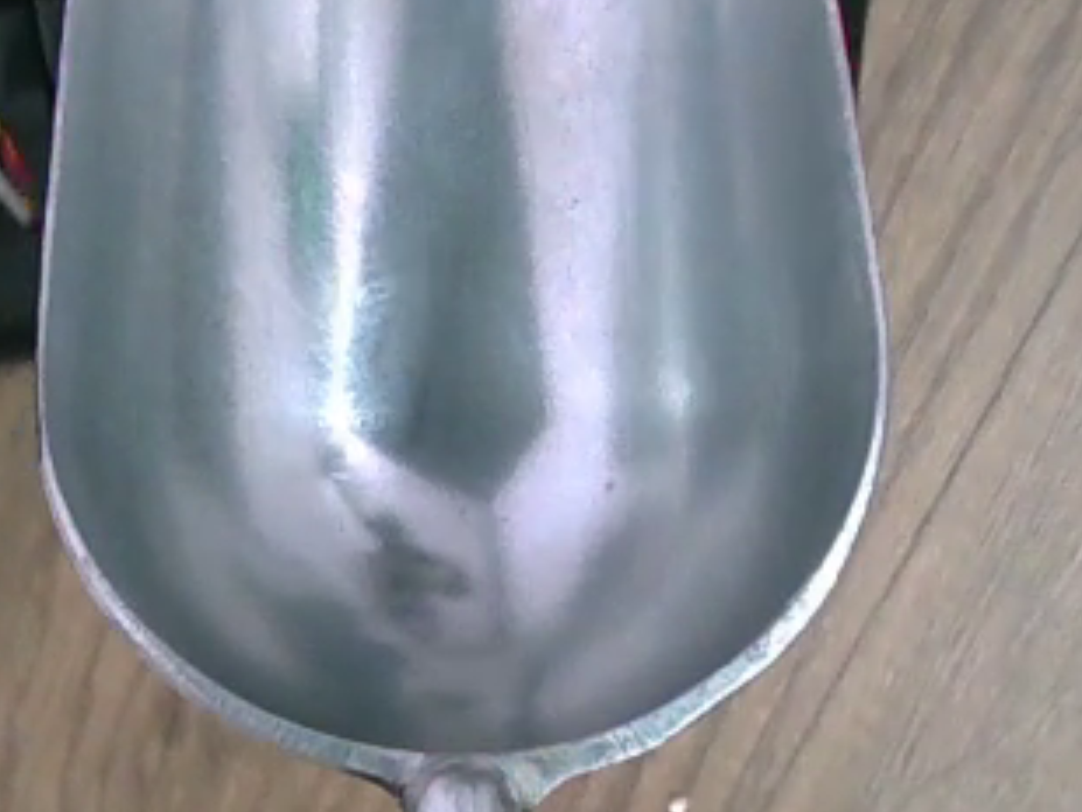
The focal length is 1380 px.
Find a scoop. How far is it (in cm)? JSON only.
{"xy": [463, 299], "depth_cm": 10.0}
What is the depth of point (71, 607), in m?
0.291
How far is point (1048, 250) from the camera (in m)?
0.272
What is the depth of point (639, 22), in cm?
10.4
